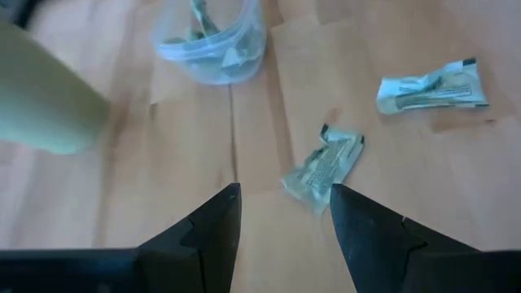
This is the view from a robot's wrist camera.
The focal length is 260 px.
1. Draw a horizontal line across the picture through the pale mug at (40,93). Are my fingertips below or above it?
below
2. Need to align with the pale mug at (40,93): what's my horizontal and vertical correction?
left by 19 cm; up by 3 cm
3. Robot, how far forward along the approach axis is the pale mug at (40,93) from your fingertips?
approximately 12 cm
